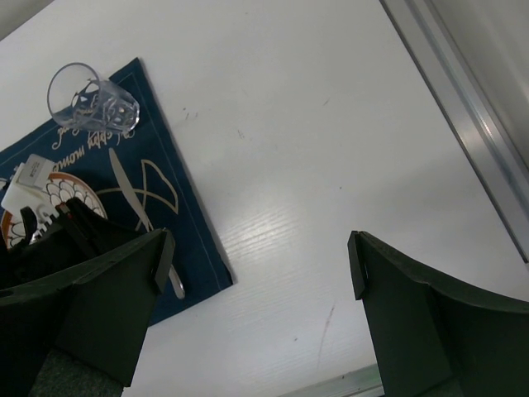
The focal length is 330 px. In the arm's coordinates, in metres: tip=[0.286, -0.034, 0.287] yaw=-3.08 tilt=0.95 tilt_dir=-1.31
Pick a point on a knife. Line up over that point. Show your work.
Knife: at (124, 178)
Going straight down, the gripper lands at: (326, 223)
Error right in the picture ≈ -0.299 m
Error up in the picture ≈ 0.065 m
Picture right, in the arm's axes = (cos(yaw), sin(yaw)) = (cos(-3.08), sin(-3.08)) = (-0.998, -0.062)
Picture up, in the arm's axes = (-sin(yaw), cos(yaw)) = (0.062, -0.998)
Move = error right × picture right + error up × picture up = -0.299 × (-0.998, -0.062) + 0.065 × (0.062, -0.998) = (0.302, -0.046) m
Target = tip + move = (0.286, -0.034) + (0.302, -0.046) = (0.588, -0.080) m
Distance to move = √(0.302² + (-0.046)²) = 0.305 m
Lined up before moving (within 0.02 m)? 0.305 ≥ 0.02, so no
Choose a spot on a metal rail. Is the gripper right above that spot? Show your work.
Metal rail: at (463, 91)
Going straight down, the gripper lands at: (326, 223)
Error right in the picture ≈ 0.164 m
Error up in the picture ≈ 0.156 m
Picture right, in the arm's axes = (cos(yaw), sin(yaw)) = (cos(-3.08), sin(-3.08)) = (-0.998, -0.062)
Picture up, in the arm's axes = (-sin(yaw), cos(yaw)) = (0.062, -0.998)
Move = error right × picture right + error up × picture up = 0.164 × (-0.998, -0.062) + 0.156 × (0.062, -0.998) = (-0.154, -0.166) m
Target = tip + move = (0.286, -0.034) + (-0.154, -0.166) = (0.132, -0.200) m
Distance to move = √((-0.154)² + (-0.166)²) = 0.226 m
Lined up (within 0.02 m)? 0.226 ≥ 0.02, so no
